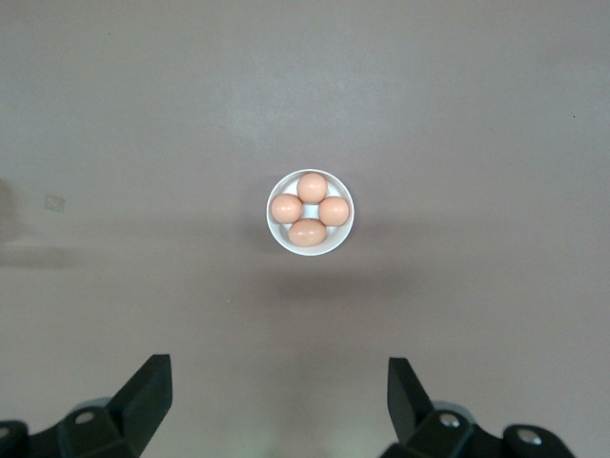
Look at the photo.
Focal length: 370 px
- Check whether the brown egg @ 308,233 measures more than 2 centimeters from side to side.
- yes
